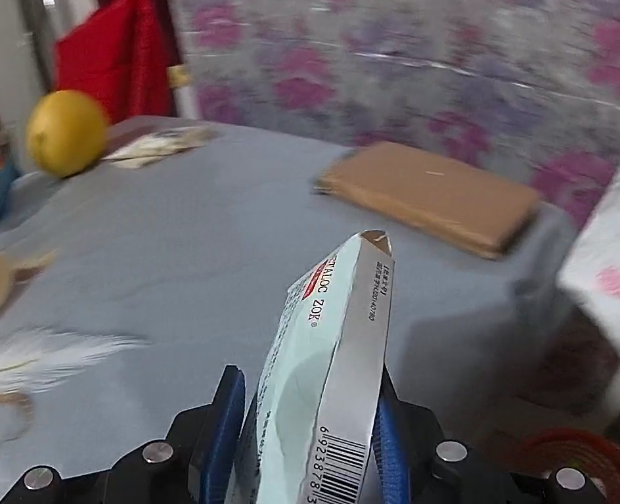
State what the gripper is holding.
The gripper is holding a pale medicine box with a barcode on its side.
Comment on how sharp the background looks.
Soft and blurry
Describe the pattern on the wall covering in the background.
It has a floral pattern with pink and purple flowers on a pale background.
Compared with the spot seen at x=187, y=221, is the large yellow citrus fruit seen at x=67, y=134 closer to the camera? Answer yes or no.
no
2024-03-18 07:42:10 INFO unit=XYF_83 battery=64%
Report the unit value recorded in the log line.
XYF_83
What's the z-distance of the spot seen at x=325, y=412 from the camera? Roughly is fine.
I'd estimate 4 in.
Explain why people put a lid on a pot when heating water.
A lid traps heat and steam, so the water boils faster and uses less energy.
